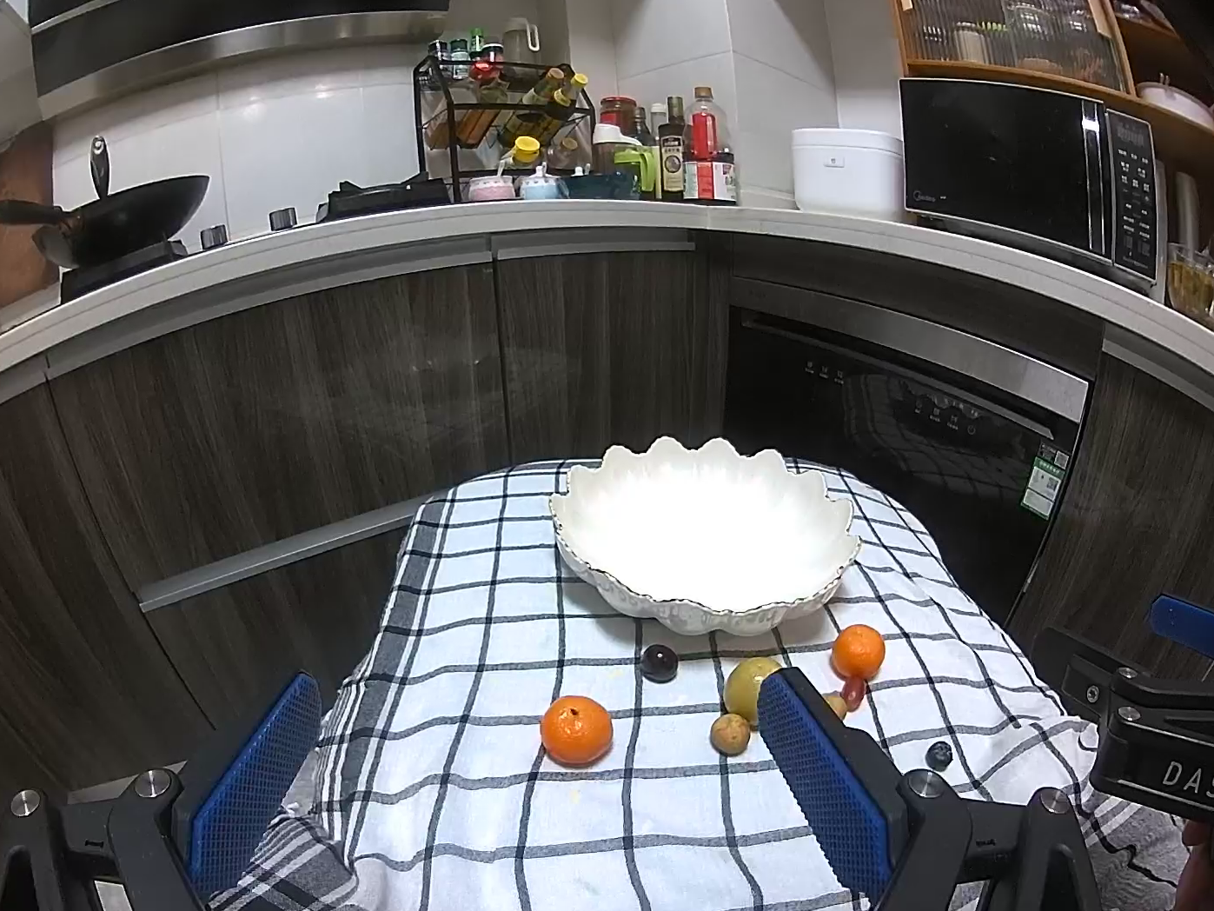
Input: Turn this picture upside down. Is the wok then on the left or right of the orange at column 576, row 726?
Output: Right.
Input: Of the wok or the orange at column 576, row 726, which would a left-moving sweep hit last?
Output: The wok.
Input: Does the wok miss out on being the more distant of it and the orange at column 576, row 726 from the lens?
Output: No.
